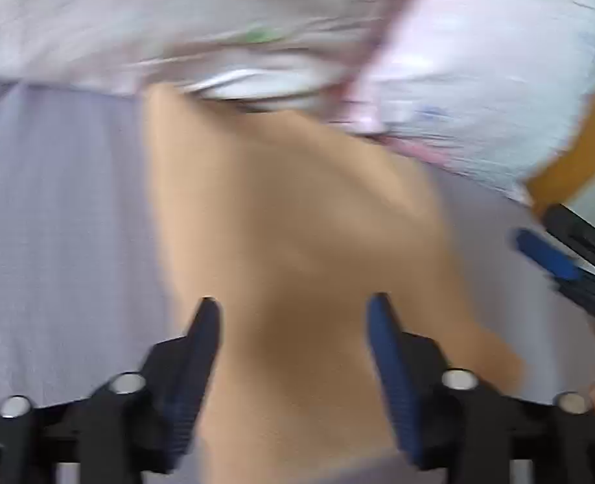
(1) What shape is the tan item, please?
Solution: Roughly rectangular, with uneven edges
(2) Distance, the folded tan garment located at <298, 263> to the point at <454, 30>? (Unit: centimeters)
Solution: 29.1 cm.
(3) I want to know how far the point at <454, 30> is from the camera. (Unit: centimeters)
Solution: 33.5 cm.
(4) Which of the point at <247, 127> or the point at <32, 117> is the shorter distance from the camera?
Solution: The point at <32, 117>.
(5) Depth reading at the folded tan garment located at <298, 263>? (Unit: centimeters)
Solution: 21.7 cm.
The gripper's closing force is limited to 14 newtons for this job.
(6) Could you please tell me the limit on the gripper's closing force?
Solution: The closing force is limited to 14 newtons.
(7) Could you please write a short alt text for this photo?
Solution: A blurry view from above a gripper shows a tan item lying on a greyish-purple surface.
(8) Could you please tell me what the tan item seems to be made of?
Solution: It seems to be made of soft fabric.
